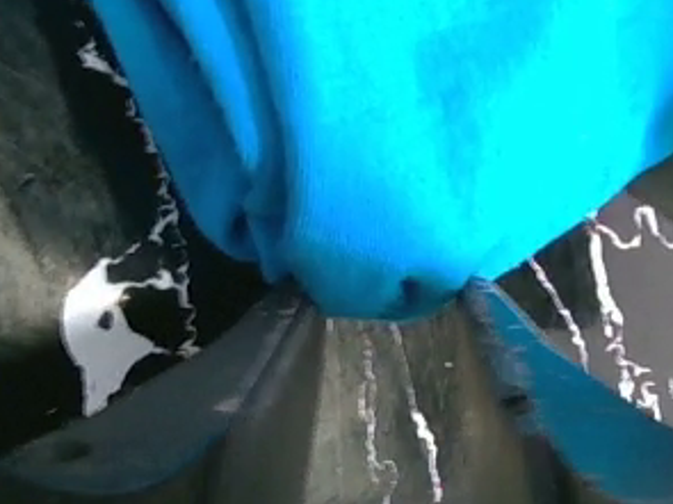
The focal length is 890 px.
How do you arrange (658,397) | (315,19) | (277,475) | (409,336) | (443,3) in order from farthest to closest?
(658,397), (409,336), (443,3), (315,19), (277,475)

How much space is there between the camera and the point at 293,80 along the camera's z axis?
0.393 feet

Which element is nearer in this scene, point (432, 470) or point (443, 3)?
point (443, 3)

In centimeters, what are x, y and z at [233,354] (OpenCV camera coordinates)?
(-1.2, 1.2, 10.6)

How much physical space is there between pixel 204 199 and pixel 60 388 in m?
0.032

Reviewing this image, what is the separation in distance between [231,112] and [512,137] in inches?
2.07

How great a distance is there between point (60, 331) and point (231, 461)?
2.22 inches

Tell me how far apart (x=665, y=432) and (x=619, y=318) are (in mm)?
154

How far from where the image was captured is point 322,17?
4.87 inches

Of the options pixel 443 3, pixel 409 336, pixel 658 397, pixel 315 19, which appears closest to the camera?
pixel 315 19

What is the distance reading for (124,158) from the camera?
5.22 inches

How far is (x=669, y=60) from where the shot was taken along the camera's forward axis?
181mm

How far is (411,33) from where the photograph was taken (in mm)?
138

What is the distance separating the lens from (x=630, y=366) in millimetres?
234

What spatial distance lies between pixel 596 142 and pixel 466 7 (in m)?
0.039

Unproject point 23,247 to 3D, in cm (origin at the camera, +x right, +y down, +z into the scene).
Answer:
(-4.2, -0.1, 12.2)

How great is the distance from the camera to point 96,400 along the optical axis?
0.129m

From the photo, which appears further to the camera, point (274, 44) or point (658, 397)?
point (658, 397)

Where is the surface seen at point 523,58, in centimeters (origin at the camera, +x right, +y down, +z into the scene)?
(3.3, -3.4, 15.2)

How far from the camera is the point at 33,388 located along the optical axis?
0.403ft

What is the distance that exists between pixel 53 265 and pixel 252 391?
0.146 feet

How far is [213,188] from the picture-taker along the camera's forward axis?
0.417 feet

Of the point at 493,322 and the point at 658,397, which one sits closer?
the point at 493,322
